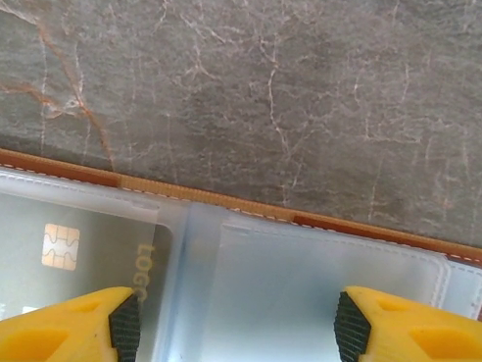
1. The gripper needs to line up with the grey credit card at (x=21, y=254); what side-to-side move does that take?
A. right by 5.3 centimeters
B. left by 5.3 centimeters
B
